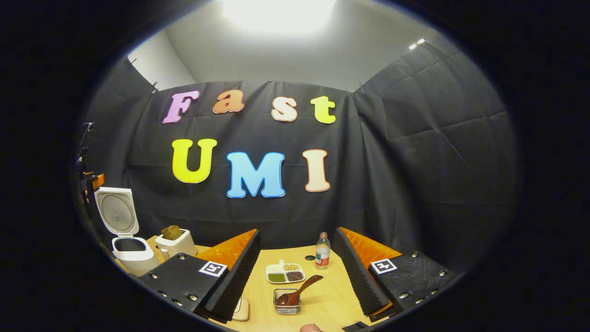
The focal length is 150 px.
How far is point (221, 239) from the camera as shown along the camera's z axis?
0.771m

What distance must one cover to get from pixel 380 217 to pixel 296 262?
537 mm

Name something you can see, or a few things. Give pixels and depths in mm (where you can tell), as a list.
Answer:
- white toaster (175, 244)
- chopstick holder (287, 311)
- wooden spoon (301, 288)
- rice cooker (133, 256)
- white tray (285, 273): 477 mm
- table (332, 299)

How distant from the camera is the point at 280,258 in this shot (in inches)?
24.52

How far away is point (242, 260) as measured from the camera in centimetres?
8.3

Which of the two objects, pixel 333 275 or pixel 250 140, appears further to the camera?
pixel 250 140

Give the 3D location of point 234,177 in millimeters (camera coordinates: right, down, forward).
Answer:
(-370, 62, 837)

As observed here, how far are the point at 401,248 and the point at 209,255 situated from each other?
3.050ft

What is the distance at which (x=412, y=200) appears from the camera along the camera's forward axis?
599 millimetres

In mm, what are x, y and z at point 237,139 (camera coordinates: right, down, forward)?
(-378, -216, 877)

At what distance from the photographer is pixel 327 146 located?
1.018 m

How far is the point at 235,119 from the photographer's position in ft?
2.932

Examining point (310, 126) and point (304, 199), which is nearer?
point (304, 199)

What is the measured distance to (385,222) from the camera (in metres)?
0.677

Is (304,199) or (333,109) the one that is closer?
(304,199)

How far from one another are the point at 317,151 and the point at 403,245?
88.0 cm

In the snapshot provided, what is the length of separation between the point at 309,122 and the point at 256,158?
47.7 cm

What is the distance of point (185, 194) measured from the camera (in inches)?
29.39
